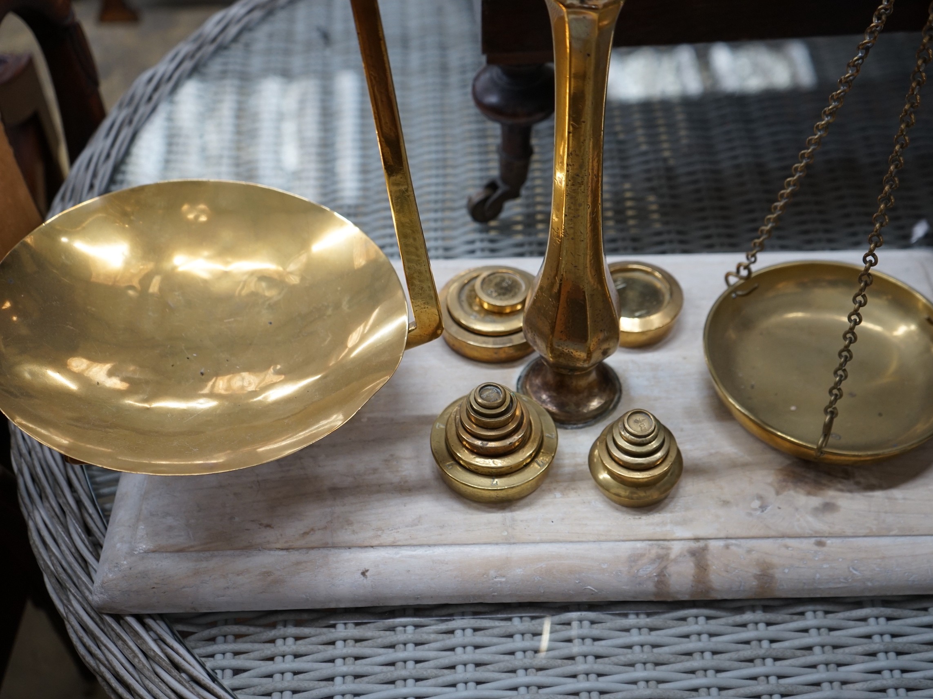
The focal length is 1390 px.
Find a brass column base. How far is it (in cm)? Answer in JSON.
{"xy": [571, 392], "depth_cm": 98.2}
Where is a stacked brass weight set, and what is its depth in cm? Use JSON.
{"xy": [493, 444], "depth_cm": 91.7}
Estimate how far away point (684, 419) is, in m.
0.99
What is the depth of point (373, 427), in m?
0.99
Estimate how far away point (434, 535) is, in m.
0.93
